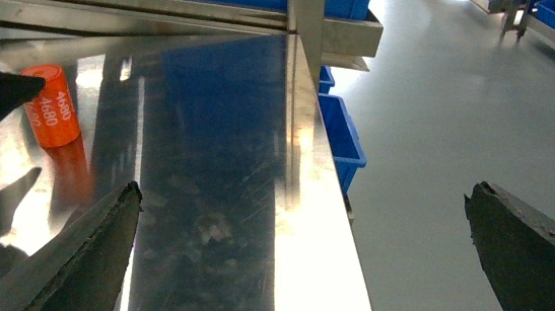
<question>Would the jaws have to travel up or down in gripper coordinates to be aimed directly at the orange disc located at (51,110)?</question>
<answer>down</answer>
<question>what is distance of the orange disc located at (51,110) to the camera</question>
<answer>about 17.2 inches</answer>
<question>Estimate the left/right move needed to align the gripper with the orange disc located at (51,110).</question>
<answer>9.7 inches to the left</answer>
